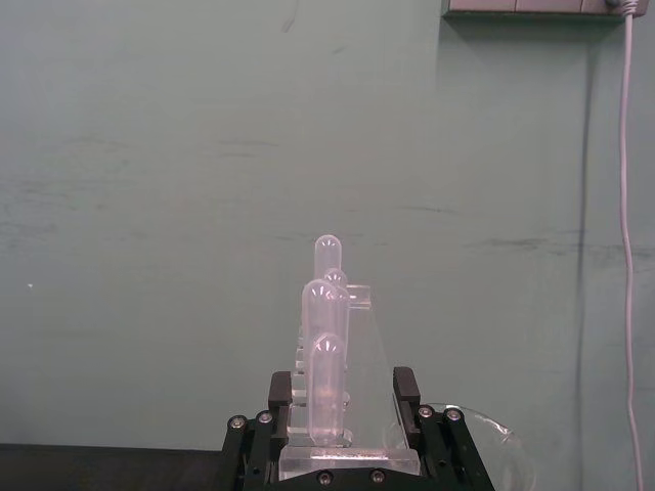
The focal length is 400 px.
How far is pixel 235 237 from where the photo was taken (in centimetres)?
61.0

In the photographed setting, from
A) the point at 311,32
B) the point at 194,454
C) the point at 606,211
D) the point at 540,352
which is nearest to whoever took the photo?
the point at 194,454

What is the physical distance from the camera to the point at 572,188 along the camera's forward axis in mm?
600

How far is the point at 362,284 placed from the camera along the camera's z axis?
0.627 meters

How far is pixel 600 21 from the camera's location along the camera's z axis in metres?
0.537

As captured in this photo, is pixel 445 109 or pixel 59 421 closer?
pixel 445 109

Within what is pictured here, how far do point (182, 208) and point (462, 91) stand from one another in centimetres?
43.6

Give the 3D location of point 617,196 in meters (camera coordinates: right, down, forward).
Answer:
(0.443, -0.076, 0.607)

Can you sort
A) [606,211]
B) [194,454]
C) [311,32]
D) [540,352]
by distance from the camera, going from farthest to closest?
[540,352], [606,211], [311,32], [194,454]

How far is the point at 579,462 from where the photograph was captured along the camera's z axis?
0.743 meters

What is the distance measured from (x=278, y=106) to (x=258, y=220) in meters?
0.165

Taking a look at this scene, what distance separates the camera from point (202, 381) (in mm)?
689

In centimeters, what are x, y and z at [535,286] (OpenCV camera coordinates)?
(33.4, 6.4, 63.9)

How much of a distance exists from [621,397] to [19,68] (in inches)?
42.55

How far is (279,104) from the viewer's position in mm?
561

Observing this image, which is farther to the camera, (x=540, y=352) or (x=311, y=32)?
(x=540, y=352)

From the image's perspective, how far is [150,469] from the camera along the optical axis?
1.234 feet

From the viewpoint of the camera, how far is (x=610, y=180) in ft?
1.965

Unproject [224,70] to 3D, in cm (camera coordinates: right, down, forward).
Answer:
(-13.9, -24.2, 54.9)

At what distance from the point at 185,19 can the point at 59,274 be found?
43.1 cm

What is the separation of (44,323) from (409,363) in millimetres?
607

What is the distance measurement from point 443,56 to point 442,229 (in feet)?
0.797
